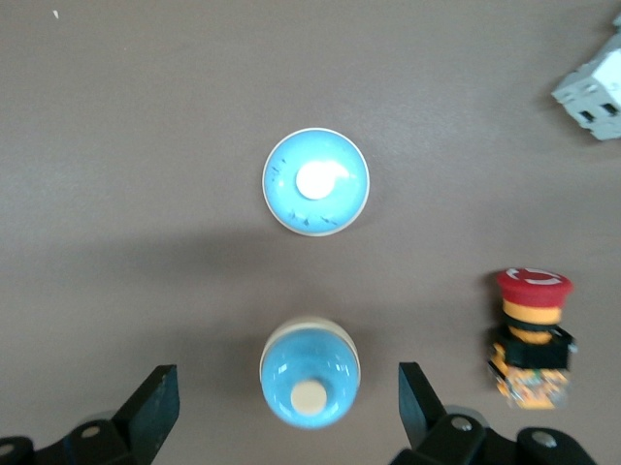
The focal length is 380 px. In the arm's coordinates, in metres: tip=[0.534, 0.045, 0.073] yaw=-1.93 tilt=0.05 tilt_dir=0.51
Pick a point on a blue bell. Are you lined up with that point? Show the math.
Blue bell: at (311, 373)
Going straight down, the gripper lands at: (296, 328)
Error right in the picture ≈ 0.009 m
Error up in the picture ≈ -0.017 m
Picture right, in the arm's axes = (cos(yaw), sin(yaw)) = (cos(-1.93), sin(-1.93)) = (-0.352, -0.936)
Picture up, in the arm's axes = (-sin(yaw), cos(yaw)) = (0.936, -0.352)
Move = error right × picture right + error up × picture up = 0.009 × (-0.352, -0.936) + (-0.017) × (0.936, -0.352) = (-0.019, -0.002) m
Target = tip + move = (0.534, 0.045) + (-0.019, -0.002) = (0.515, 0.043) m
Distance to move = √((-0.019)² + (-0.002)²) = 0.019 m
Lined up (within 0.02 m)? 0.019 < 0.02, so yes
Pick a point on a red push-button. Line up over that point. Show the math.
Red push-button: at (532, 334)
Going straight down, the gripper lands at: (296, 328)
Error right in the picture ≈ 0.131 m
Error up in the picture ≈ -0.002 m
Picture right, in the arm's axes = (cos(yaw), sin(yaw)) = (cos(-1.93), sin(-1.93)) = (-0.352, -0.936)
Picture up, in the arm's axes = (-sin(yaw), cos(yaw)) = (0.936, -0.352)
Move = error right × picture right + error up × picture up = 0.131 × (-0.352, -0.936) + (-0.002) × (0.936, -0.352) = (-0.048, -0.122) m
Target = tip + move = (0.534, 0.045) + (-0.048, -0.122) = (0.486, -0.077) m
Distance to move = √((-0.048)² + (-0.122)²) = 0.131 m
Lined up before the move (within 0.02 m)? 0.131 ≥ 0.02, so no
